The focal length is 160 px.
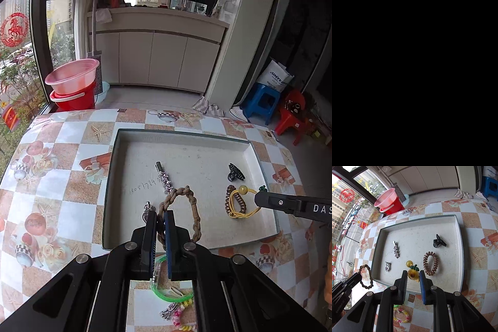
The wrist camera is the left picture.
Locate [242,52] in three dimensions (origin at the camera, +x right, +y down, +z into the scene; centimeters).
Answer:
(64.2, -95.5, 94.5)

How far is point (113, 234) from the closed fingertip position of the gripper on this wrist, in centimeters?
12.0

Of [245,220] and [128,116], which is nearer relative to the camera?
[245,220]

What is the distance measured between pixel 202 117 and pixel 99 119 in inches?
9.93

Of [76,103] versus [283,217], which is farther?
[76,103]

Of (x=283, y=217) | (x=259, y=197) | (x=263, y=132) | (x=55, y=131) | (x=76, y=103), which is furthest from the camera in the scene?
(x=76, y=103)

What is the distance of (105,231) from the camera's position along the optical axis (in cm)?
18.5

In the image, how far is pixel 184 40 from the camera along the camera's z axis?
3.307 feet

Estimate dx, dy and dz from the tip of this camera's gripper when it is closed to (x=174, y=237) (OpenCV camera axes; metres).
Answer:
(0.009, -0.001, -0.044)

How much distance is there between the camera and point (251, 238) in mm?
232

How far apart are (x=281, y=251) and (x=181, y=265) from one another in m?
0.298

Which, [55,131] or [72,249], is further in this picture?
[55,131]

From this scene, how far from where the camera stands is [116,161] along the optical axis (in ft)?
0.875

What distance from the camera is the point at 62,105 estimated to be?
86.5cm

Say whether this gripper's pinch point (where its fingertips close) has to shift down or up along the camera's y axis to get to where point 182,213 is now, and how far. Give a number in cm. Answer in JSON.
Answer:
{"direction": "down", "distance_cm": 3.3}

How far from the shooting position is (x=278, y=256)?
0.213 meters

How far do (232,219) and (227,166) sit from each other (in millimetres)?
113

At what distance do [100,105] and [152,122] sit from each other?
114.4 centimetres

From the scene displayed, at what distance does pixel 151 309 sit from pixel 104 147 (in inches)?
11.60

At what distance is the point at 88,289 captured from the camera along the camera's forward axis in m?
0.048

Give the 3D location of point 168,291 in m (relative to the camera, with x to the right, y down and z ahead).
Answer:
(0.005, 0.178, 0.172)

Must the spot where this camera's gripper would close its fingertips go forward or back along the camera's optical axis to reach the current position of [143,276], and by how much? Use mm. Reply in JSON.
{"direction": "back", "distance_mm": 66}

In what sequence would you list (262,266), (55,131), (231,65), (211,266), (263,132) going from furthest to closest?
1. (231,65)
2. (263,132)
3. (55,131)
4. (262,266)
5. (211,266)

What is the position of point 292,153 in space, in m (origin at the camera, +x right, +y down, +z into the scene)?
(1.412, -0.163, 1.333)

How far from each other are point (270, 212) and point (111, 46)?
1.536 meters

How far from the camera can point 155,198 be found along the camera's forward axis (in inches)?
9.74

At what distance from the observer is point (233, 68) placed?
1.092 meters
